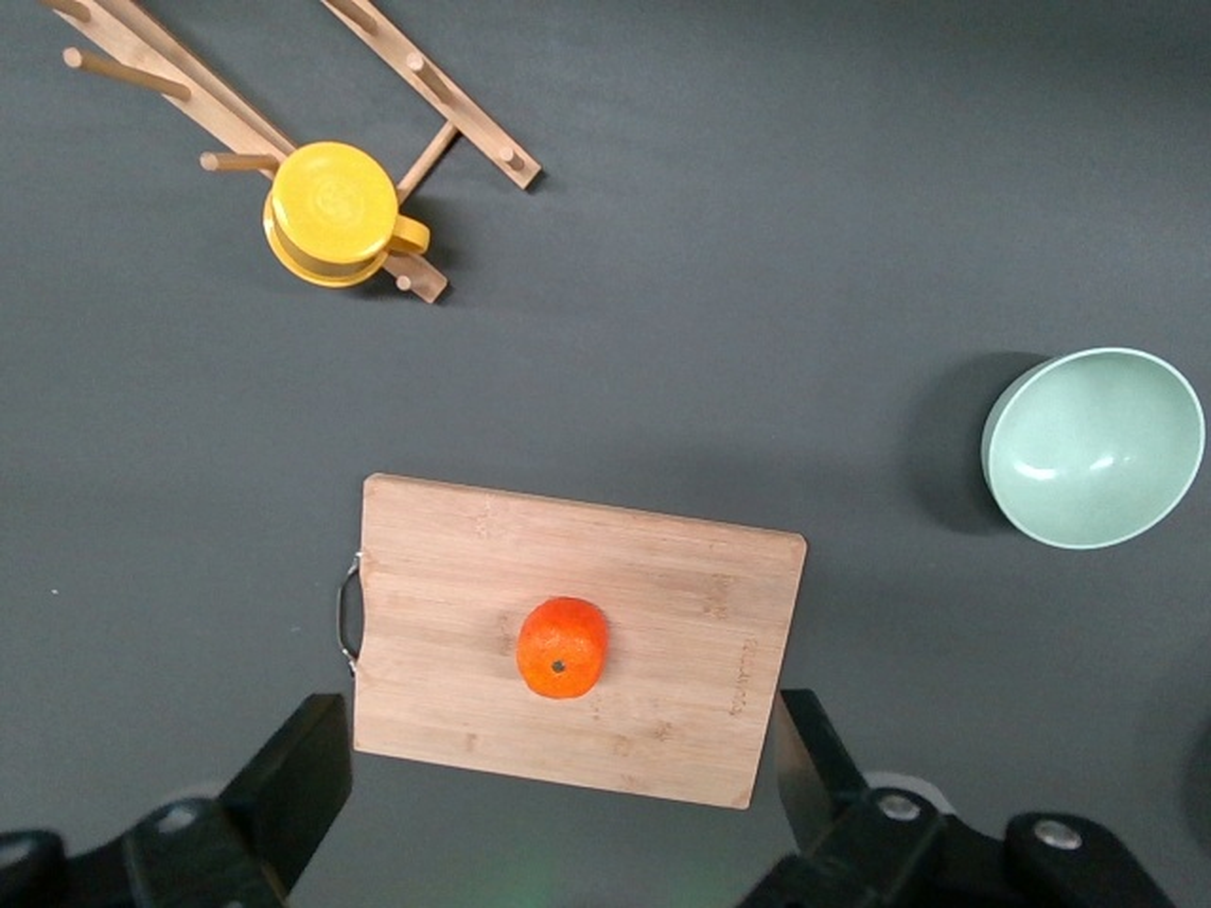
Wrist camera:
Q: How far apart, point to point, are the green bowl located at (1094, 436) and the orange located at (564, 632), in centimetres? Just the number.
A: 39.5
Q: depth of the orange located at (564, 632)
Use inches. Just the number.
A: 20.2
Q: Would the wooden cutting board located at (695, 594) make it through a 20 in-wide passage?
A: yes
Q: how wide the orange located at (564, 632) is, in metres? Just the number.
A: 0.063
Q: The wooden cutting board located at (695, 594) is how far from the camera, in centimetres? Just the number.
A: 55.1
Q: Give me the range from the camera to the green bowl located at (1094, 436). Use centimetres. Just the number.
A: 50.8
